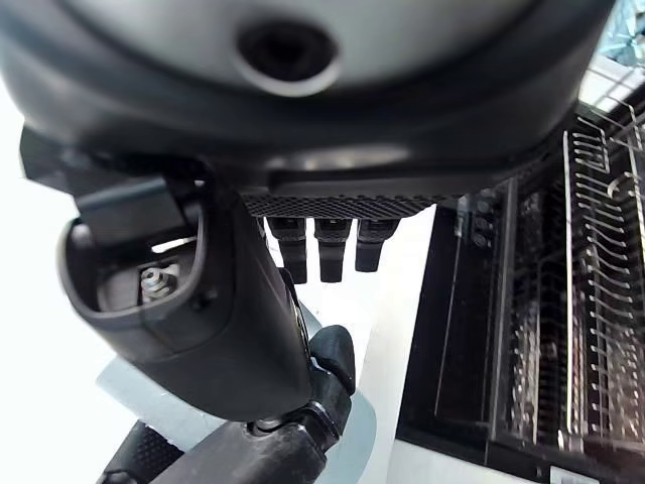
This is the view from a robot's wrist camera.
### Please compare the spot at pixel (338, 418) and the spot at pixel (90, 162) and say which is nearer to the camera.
The spot at pixel (90, 162) is the nearer one.

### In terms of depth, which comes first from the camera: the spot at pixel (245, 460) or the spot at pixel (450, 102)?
The spot at pixel (450, 102), I think.

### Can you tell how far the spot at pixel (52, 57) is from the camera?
Estimated at 40 mm.

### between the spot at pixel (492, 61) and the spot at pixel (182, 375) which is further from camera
The spot at pixel (182, 375) is the more distant one.

